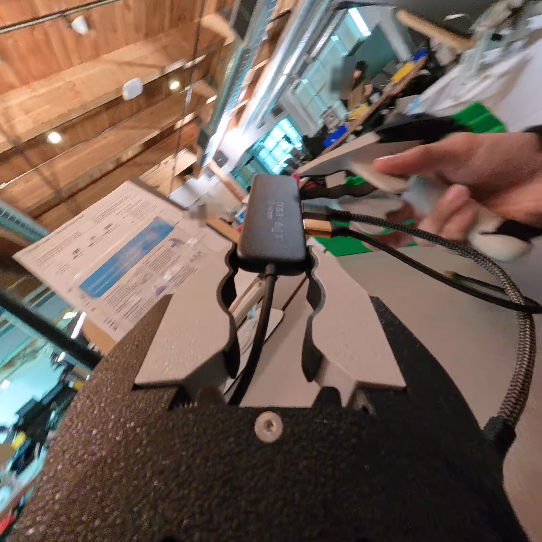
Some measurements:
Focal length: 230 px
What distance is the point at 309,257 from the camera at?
124 millimeters
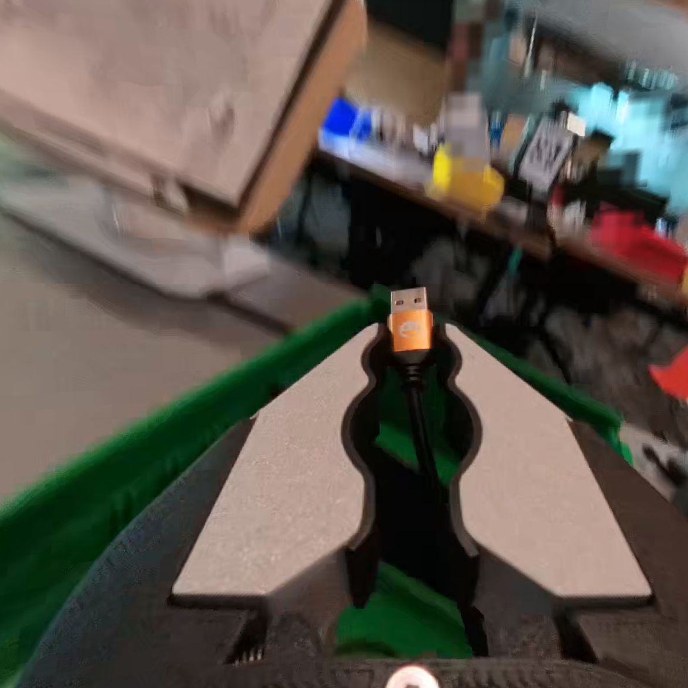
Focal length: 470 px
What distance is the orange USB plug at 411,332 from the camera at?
135 millimeters
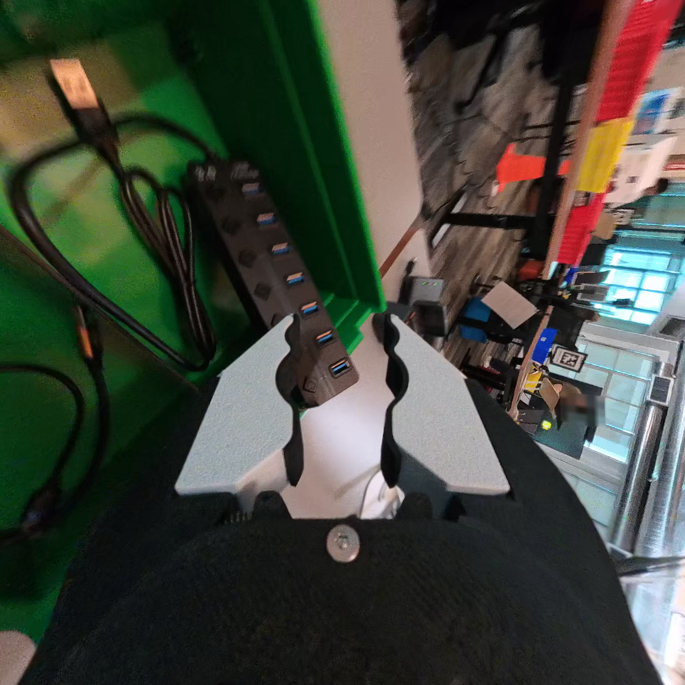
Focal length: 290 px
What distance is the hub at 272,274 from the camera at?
190 millimeters
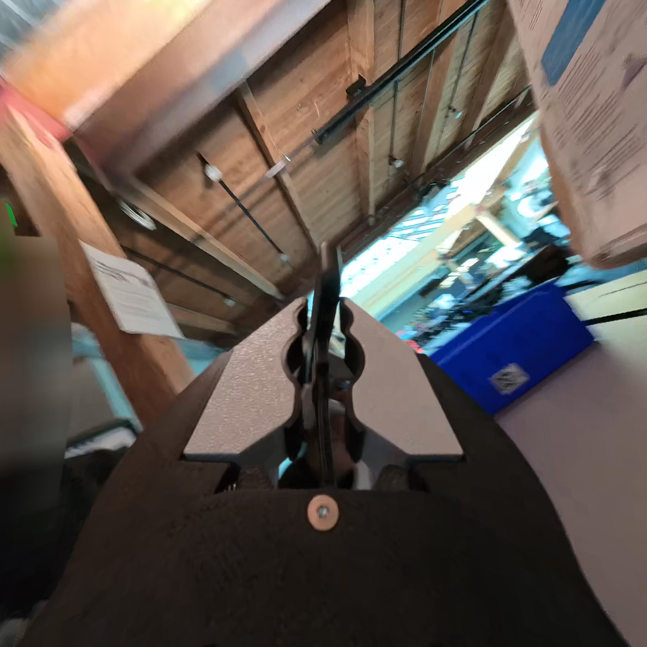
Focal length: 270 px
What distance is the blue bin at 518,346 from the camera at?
396 millimeters
